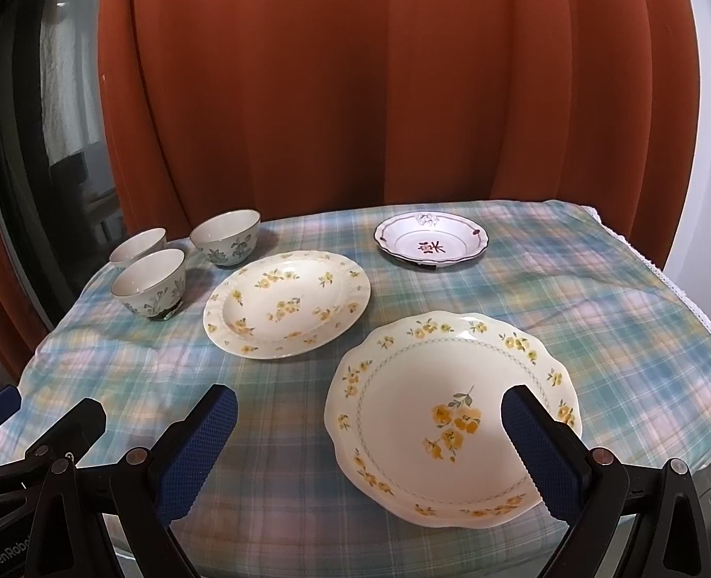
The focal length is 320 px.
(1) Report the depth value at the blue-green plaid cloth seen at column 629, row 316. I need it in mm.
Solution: 314 mm
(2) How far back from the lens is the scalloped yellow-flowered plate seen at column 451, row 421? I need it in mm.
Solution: 240 mm
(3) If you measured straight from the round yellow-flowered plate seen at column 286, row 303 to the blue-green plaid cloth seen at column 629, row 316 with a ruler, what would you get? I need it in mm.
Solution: 471 mm
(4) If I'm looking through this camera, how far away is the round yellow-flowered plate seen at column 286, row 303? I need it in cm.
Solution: 39.9 cm
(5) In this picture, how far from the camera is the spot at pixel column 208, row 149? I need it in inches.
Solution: 20.6 in
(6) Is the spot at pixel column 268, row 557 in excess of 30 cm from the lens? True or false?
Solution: false
